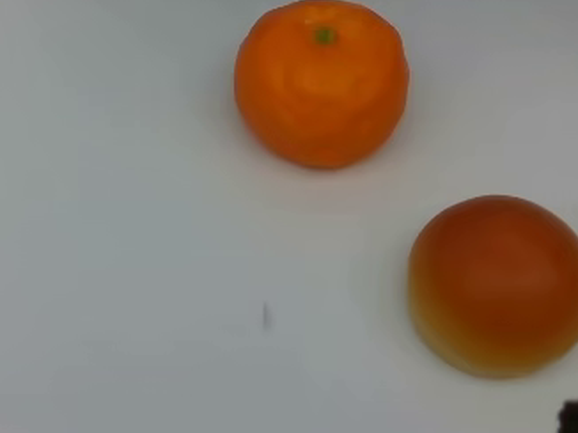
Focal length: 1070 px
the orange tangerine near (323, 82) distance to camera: 16 inches.
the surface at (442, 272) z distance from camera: 15 inches.
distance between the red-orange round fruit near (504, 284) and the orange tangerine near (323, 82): 4 inches.
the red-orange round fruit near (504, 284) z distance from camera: 14 inches.
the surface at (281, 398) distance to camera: 15 inches.
